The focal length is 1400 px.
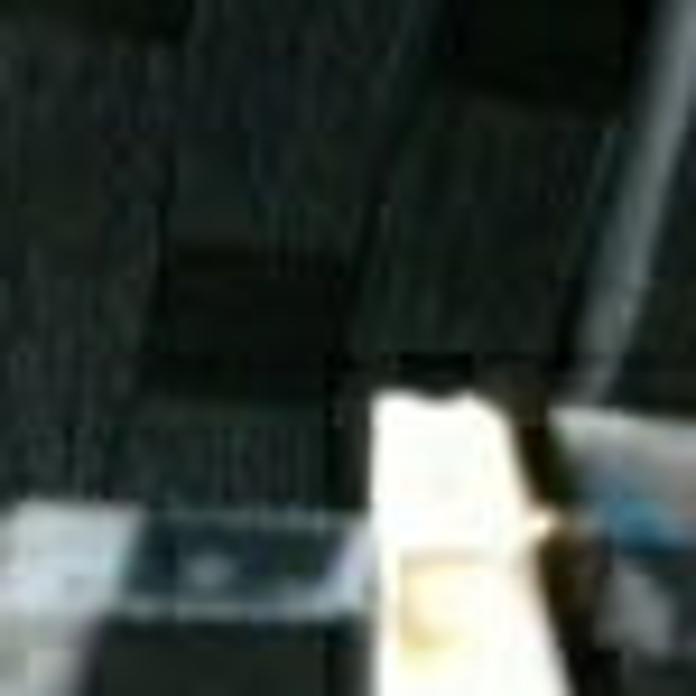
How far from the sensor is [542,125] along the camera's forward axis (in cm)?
23.5

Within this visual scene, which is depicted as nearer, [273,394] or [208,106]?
[208,106]

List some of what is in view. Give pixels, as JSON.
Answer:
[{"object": "white block", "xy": [468, 598]}]

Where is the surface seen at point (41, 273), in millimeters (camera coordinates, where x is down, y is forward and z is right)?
(-12, 231, -49)

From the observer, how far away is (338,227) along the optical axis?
0.236 m

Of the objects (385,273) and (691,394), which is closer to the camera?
(385,273)

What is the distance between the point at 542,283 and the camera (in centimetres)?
24.8

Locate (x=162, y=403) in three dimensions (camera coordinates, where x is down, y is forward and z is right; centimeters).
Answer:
(1.0, 24.5, -3.2)

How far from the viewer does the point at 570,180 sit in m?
0.240

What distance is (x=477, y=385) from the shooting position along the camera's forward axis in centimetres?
25.4

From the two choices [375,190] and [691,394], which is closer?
[375,190]

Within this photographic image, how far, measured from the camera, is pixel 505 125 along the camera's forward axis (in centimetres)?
23.3

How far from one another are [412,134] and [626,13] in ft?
0.128

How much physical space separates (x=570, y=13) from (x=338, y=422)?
80 millimetres

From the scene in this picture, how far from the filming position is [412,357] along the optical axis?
24.9 cm

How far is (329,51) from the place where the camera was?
0.223 meters
